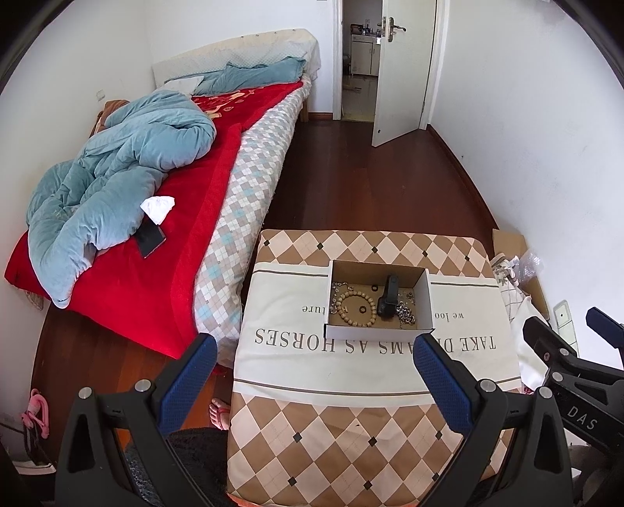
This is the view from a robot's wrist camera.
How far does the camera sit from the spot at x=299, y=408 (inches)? about 13.4in
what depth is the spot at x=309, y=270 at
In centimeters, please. about 49.5cm
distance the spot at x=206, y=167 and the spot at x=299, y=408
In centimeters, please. about 69.8cm
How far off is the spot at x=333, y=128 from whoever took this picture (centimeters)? about 189.2cm
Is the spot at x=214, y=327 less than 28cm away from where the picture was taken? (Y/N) N
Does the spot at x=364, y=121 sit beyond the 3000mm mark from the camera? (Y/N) N
